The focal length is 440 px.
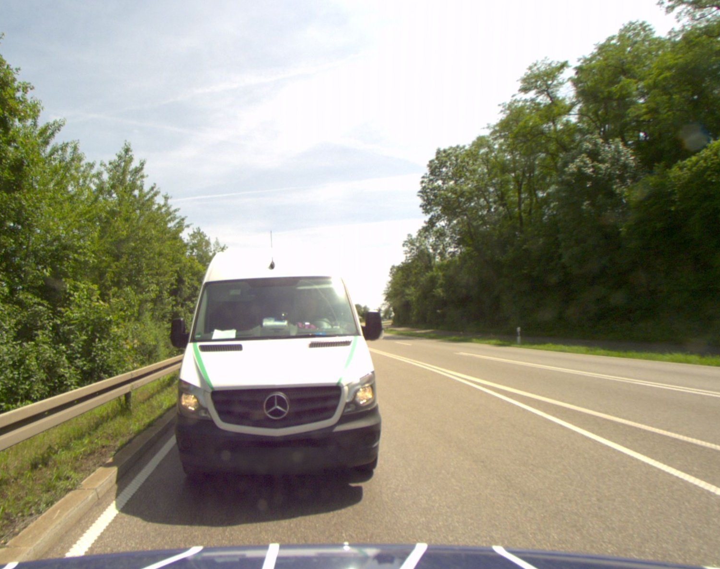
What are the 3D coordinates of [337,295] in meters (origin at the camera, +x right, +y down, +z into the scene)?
(-0.32, 0.14, 5.17)

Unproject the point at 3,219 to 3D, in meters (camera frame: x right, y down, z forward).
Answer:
(-5.38, -1.02, 5.77)

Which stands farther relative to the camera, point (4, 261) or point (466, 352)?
point (466, 352)

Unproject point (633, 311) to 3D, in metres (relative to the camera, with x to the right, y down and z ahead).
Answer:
(15.33, 1.76, 29.07)

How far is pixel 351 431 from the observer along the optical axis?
374 cm

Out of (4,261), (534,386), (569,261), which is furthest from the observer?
(569,261)

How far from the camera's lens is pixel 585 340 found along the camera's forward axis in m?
31.6

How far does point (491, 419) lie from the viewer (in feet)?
26.3

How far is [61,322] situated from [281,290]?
699 cm

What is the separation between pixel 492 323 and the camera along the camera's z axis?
4592cm

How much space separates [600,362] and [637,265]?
12077 millimetres

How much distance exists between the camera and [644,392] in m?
11.1

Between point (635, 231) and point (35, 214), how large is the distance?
25.6 metres

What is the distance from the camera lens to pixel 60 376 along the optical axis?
8.01 m

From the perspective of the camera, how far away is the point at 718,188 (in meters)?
21.5

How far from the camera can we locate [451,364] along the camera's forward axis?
18.0 metres

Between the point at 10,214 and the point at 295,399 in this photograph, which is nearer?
the point at 295,399

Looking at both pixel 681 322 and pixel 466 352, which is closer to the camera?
pixel 466 352

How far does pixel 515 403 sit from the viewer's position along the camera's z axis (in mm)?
9606

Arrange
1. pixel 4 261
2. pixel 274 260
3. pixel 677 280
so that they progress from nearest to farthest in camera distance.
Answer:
1. pixel 274 260
2. pixel 4 261
3. pixel 677 280

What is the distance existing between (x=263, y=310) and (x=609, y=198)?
29.3 metres

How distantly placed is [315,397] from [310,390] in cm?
9

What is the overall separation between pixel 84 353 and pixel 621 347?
27643mm
